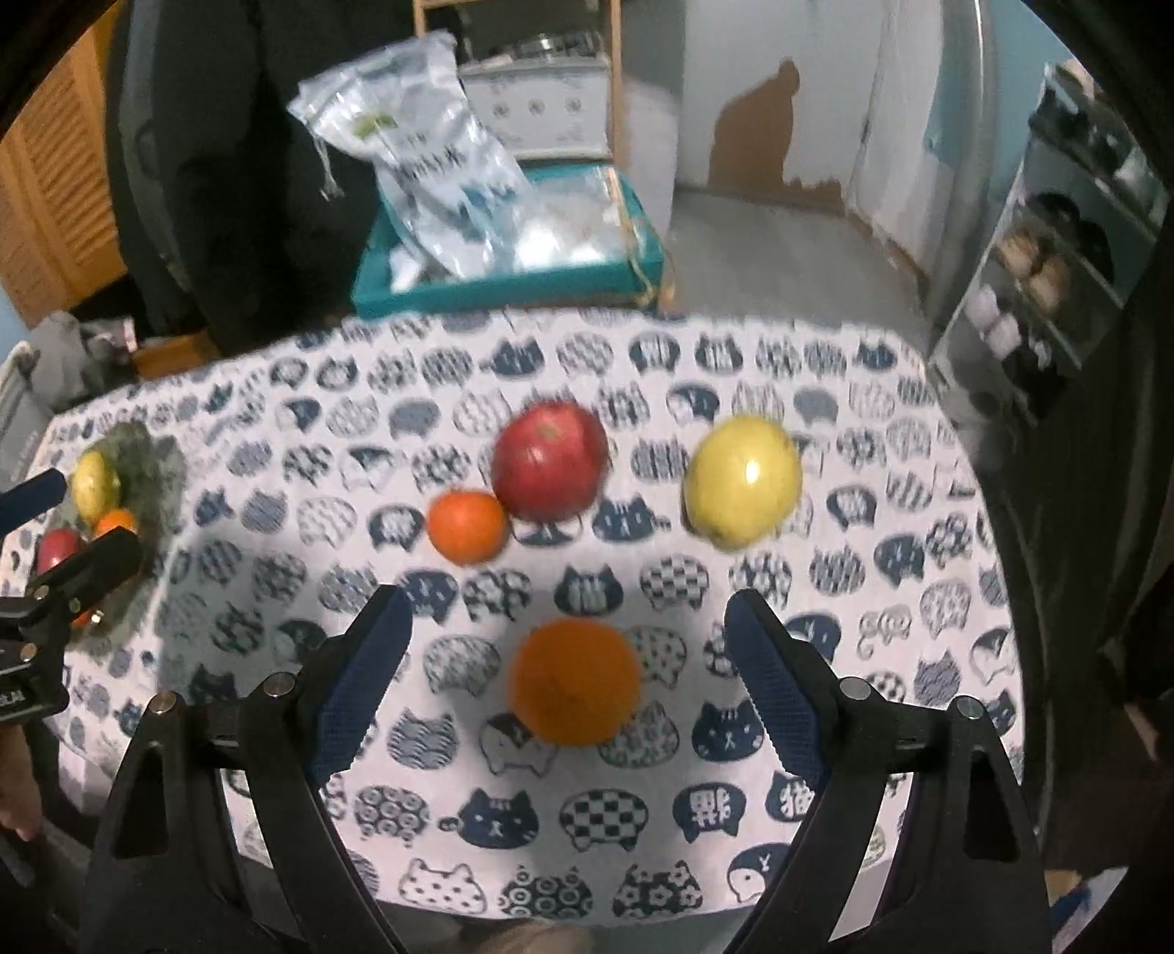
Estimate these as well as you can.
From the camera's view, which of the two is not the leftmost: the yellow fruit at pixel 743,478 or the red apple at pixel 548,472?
The yellow fruit
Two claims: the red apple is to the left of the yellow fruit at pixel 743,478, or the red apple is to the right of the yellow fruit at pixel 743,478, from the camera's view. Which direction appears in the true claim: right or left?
Left
